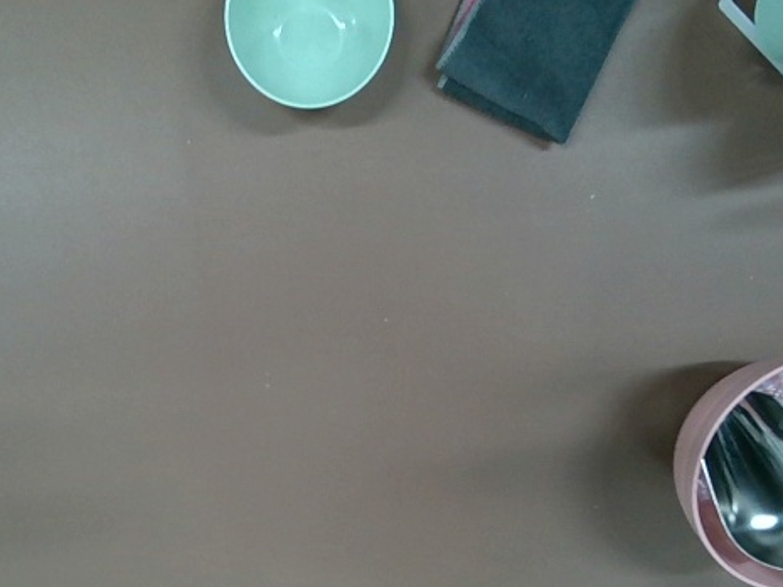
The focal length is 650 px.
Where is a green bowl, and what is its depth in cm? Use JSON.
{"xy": [310, 44], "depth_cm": 49.7}
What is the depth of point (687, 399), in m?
0.57
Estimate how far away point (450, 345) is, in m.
0.56
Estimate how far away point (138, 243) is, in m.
0.54
